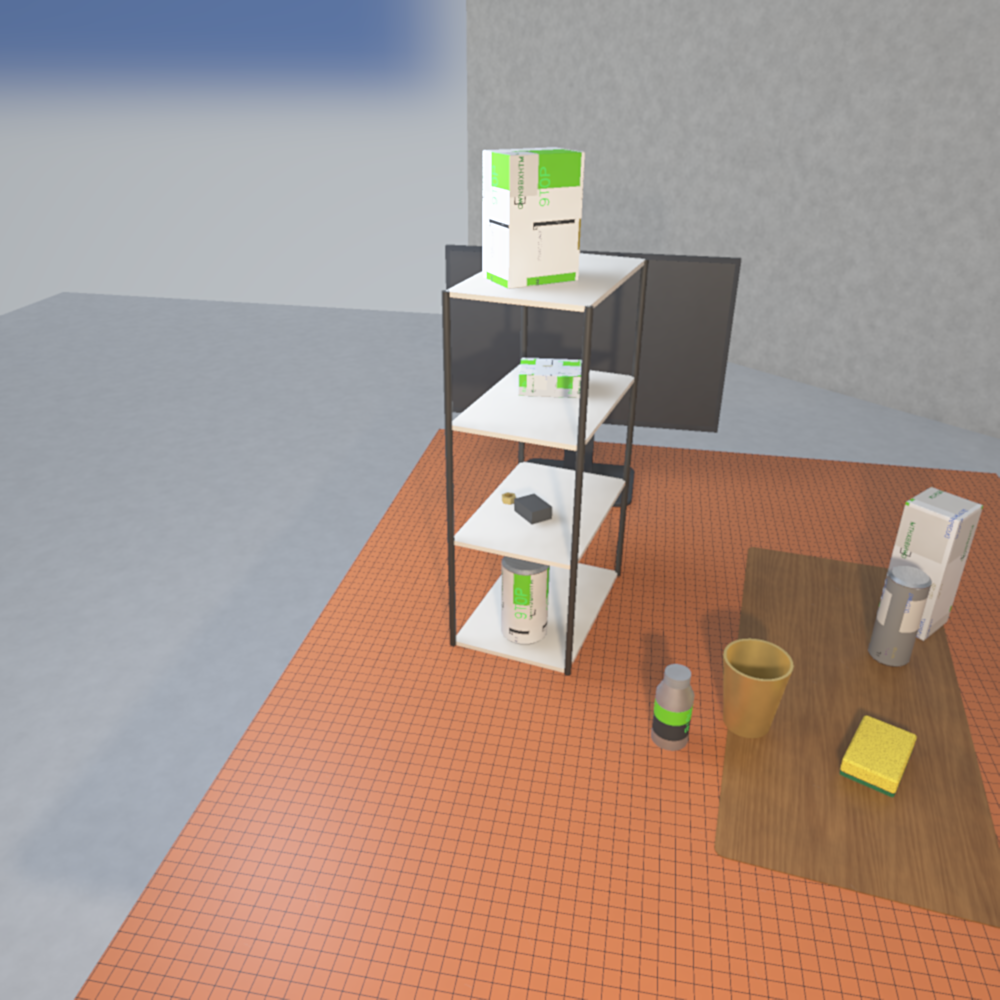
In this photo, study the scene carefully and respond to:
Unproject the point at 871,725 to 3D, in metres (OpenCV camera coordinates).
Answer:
(0.445, 0.270, 1.009)

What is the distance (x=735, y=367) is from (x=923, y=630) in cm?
374.9

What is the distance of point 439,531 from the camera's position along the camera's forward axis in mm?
1468

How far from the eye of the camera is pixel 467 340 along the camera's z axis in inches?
60.69

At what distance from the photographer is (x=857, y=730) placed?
1003 mm

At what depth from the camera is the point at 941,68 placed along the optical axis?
3.595 m

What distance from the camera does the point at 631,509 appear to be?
1547 millimetres

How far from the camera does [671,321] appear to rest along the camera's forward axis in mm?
1458

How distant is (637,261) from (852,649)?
24.17 inches

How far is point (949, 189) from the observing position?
3.714 meters

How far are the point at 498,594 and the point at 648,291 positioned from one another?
585 mm

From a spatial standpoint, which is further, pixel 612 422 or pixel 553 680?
pixel 612 422

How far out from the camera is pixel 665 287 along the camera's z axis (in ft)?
4.705

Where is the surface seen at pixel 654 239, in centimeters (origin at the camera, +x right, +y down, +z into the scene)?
(91.0, -153.5, 496.1)

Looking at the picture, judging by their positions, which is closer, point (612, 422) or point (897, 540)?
point (897, 540)

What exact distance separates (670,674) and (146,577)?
7.427 feet

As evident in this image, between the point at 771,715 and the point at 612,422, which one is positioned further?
the point at 612,422
